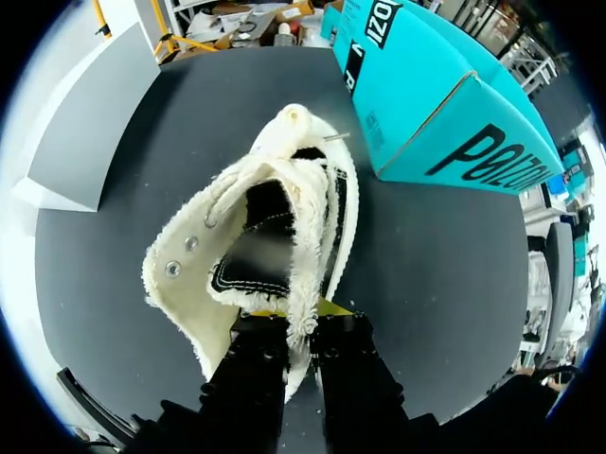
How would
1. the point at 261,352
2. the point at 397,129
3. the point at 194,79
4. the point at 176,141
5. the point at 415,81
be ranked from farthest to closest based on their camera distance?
the point at 194,79 > the point at 176,141 > the point at 397,129 > the point at 415,81 > the point at 261,352

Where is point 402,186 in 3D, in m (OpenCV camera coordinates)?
(0.113, -0.044, 0.208)

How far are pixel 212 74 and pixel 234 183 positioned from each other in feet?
0.89

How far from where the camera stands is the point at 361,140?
216mm

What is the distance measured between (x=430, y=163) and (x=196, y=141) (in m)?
0.26

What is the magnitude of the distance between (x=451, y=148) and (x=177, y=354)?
0.33 meters

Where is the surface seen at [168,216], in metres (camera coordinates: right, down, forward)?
(-0.144, -0.009, 0.176)

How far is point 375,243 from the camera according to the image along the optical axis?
19.0 centimetres

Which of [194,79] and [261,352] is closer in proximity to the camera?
[261,352]

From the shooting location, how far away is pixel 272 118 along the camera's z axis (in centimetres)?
21.2

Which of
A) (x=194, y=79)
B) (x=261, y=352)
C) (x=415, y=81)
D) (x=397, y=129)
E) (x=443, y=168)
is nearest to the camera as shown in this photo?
(x=261, y=352)

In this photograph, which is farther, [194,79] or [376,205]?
[194,79]

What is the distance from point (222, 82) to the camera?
22.1 centimetres

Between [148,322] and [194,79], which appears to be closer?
[148,322]

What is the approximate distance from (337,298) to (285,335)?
0.346ft

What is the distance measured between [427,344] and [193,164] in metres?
0.34

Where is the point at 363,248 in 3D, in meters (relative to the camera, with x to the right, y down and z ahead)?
(0.057, 0.023, 0.188)

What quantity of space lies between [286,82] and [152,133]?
20.0 centimetres

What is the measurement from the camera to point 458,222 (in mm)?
208

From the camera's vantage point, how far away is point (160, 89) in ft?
0.70

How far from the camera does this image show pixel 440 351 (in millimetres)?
169

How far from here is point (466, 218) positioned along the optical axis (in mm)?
211

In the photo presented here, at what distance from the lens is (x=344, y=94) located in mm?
233
